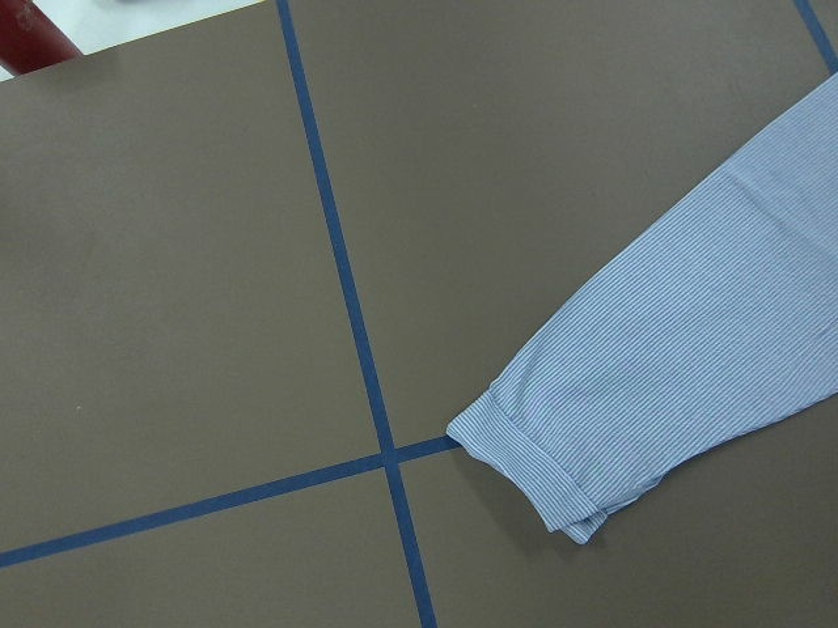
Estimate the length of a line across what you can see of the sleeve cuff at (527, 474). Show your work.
Physical size ≈ 11.3 cm
Opposite edges: (466, 409), (588, 539)
Size in pixels = sqrt((588 - 466)^2 + (539 - 409)^2) = 178 px
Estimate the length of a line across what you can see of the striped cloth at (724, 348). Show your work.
Physical size ≈ 15.4 cm
Opposite edges: (632, 242), (783, 416)
Size in pixels = sqrt((783 - 632)^2 + (416 - 242)^2) = 230 px
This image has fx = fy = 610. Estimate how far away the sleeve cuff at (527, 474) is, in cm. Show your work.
Depth = focal length * physical size / size in pixels = 610 * 11.3 / 178 = 38.7 cm
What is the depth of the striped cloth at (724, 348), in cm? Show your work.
Depth = focal length * physical size / size in pixels = 610 * 15.4 / 230 = 40.8 cm
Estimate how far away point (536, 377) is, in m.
0.42
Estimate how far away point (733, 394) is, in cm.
41.0
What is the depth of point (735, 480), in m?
0.40
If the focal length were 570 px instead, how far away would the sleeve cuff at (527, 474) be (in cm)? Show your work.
Depth = focal length * physical size / size in pixels = 570 * 11.3 / 178 = 36.2 cm
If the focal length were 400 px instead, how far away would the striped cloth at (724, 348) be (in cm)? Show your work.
Depth = focal length * physical size / size in pixels = 400 * 15.4 / 230 = 26.8 cm
